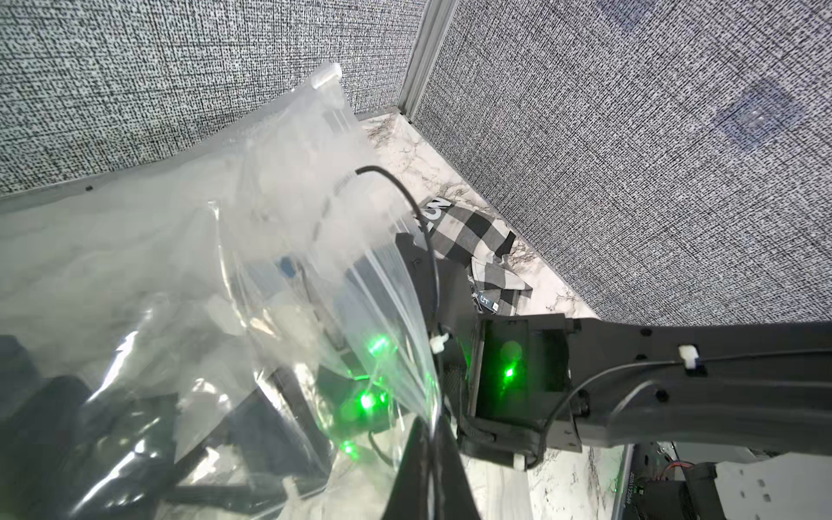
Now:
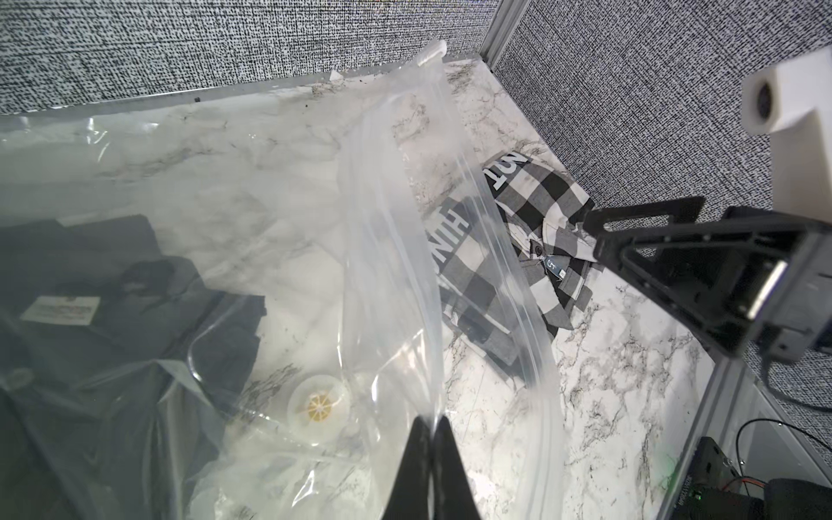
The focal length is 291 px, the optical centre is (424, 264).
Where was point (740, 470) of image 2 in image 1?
[673, 454]
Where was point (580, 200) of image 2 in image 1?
[502, 234]
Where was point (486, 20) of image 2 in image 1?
[399, 78]
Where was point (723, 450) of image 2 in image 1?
[656, 441]
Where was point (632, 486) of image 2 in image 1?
[585, 499]
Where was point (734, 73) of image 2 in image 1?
[604, 118]
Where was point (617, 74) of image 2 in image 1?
[517, 120]
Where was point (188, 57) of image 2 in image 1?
[74, 147]
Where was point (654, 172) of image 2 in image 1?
[562, 200]
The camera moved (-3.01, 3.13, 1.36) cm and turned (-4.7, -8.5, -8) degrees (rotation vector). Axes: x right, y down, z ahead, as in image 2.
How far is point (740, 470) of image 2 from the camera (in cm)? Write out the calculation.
In image 1: (673, 454)
Lens distortion: small, but non-square pixels can throw off triangulation
Estimated depth ≈ 43.2 cm
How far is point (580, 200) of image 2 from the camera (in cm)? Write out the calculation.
In image 1: (502, 234)
Lens distortion: small
Without the rotation = (502, 234) rotated by (4.7, 8.5, 8) degrees = (557, 222)
Parallax in x = 557 − 580 = -23 px
Pixels from centre = 557 − 424 = 133 px
Depth = (focal length × move right − pixels from centre × move ahead) / parallax = (291 × (-3.01) − 133 × 1.36) / (-23) = (-875.91 − 180.88) / (-23) = -1056.79 / (-23) = 45.9 cm
